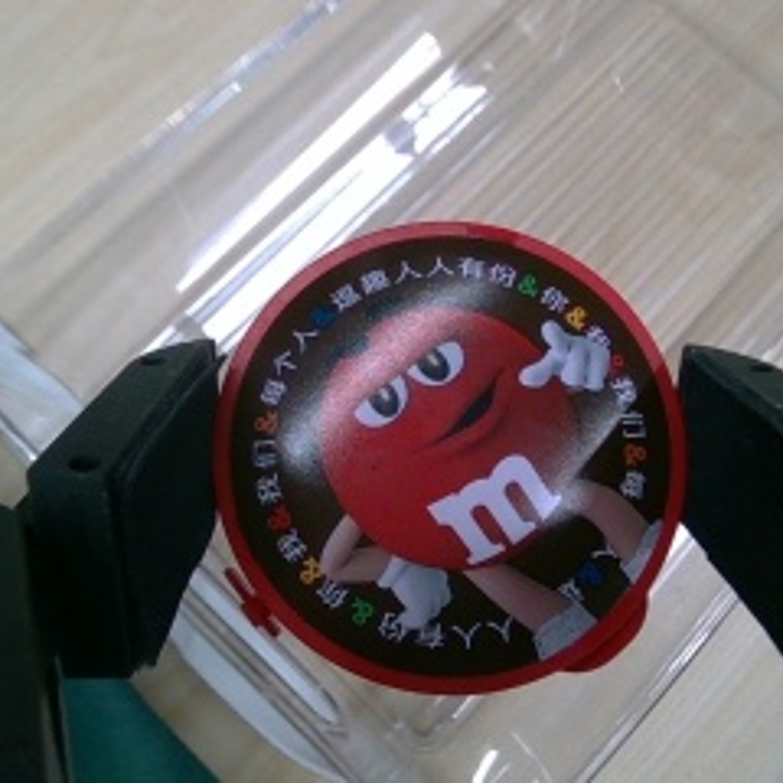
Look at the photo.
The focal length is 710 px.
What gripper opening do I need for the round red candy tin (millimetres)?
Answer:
59 millimetres.
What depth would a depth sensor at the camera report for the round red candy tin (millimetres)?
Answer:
89 millimetres.
